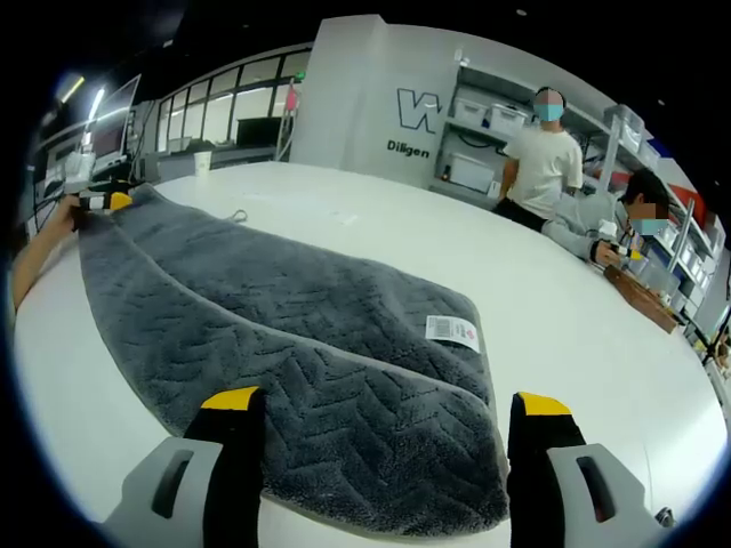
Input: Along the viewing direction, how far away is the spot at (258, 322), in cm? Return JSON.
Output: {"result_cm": 16.1}
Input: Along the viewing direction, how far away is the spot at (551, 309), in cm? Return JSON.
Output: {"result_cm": 27.9}
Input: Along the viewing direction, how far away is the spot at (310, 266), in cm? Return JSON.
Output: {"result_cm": 24.1}
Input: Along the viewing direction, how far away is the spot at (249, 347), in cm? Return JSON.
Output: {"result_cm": 13.9}
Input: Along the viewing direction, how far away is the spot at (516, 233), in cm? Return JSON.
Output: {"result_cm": 64.9}
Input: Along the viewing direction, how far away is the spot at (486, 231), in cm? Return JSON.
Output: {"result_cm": 54.7}
